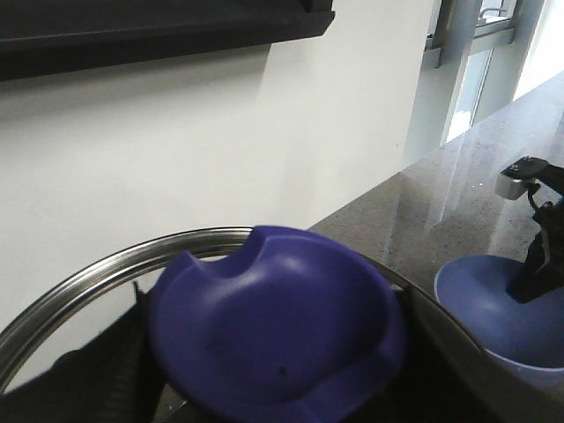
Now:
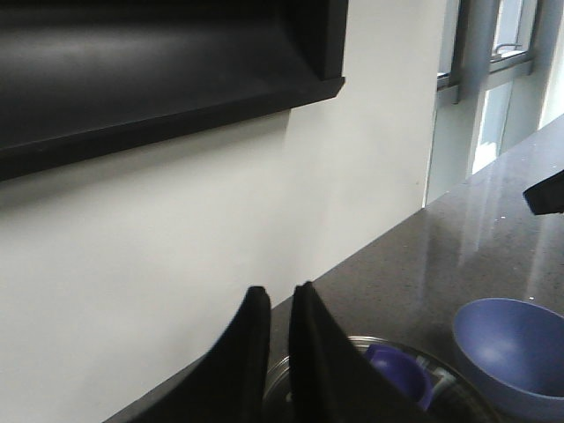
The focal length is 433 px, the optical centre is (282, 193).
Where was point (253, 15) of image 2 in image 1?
out of view
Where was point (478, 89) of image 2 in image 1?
[460, 53]
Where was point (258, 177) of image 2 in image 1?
[229, 124]
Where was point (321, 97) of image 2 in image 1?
[306, 33]
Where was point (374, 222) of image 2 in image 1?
[351, 183]
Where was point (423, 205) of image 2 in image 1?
[400, 169]
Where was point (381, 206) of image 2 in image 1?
[358, 167]
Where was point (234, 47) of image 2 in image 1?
out of view
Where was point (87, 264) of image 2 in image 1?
[19, 212]
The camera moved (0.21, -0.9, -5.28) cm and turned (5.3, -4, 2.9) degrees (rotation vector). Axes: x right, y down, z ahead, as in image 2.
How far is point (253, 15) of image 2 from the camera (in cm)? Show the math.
Same point in image 1: out of view, so can't triangulate
Depth by eye ≈ 42.1 cm
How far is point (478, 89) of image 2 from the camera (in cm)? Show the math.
Same point in image 1: (460, 53)
Lens distortion: small
Without the rotation = (460, 53) rotated by (-5.3, 4, -2.9) degrees = (485, 83)
Shift in x = 485 - 478 = 7 px, too small to triangulate
Depth by eye ≈ 160.6 cm
